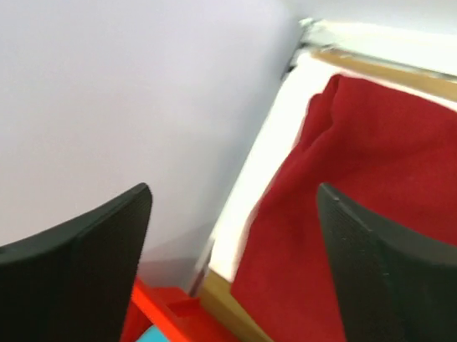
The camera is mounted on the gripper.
How far apart are the fingertips and the red plastic bin seen at [166, 308] (centimeters)? Digits only.
Answer:
20.1
